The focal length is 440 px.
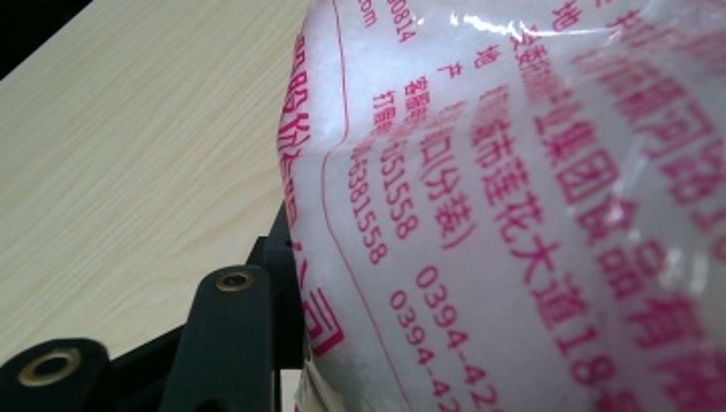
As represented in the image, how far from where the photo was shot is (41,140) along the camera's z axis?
0.32 metres

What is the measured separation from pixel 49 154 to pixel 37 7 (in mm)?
1334

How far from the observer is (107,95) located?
311mm

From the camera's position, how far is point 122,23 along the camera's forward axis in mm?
363

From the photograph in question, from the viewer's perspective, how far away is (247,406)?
0.145 feet

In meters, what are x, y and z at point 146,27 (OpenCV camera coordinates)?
(-0.167, -0.138, 0.341)

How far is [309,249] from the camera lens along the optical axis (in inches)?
2.43

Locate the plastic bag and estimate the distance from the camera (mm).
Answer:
(565, 204), 44 mm

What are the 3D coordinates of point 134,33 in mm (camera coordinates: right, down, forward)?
(-178, -134, 344)

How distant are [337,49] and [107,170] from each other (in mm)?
247

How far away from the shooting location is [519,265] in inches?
1.79

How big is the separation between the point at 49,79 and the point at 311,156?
1.328 feet

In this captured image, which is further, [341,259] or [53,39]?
[53,39]

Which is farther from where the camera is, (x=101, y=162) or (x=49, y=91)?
(x=49, y=91)

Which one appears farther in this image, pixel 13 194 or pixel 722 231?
pixel 13 194

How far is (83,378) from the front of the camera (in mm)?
50

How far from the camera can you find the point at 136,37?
0.34 meters

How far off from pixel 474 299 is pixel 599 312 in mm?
12
